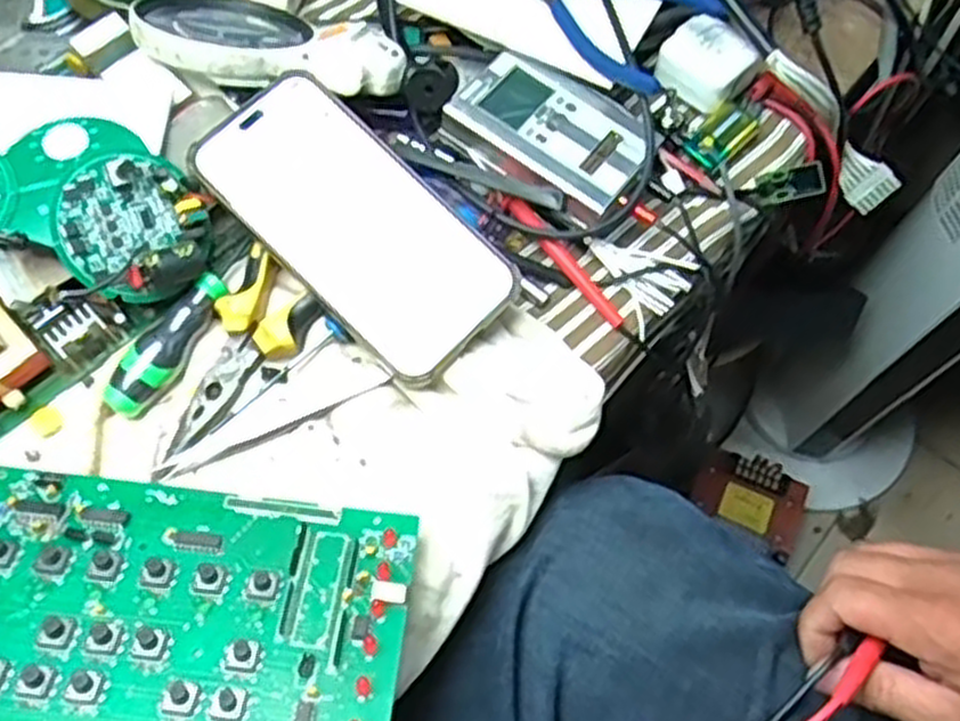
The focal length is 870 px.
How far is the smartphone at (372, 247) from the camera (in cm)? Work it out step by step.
Opposite edges: (239, 109), (471, 342)
Actual size across the line of sight: about 16.1 cm
Size in the image = sqrt((471 - 239)^2 + (342 - 109)^2) = 329 px
Depth = focal length * actual size / size in the image = 870 * 16.1 / 329 = 42.6 cm
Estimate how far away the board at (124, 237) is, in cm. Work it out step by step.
Opposite edges: (54, 228), (210, 228)
Actual size across the line of sight: about 7.3 cm
Size in the image = 210 - 54 = 156 px
Depth = focal length * actual size / size in the image = 870 * 7.3 / 156 = 40.7 cm
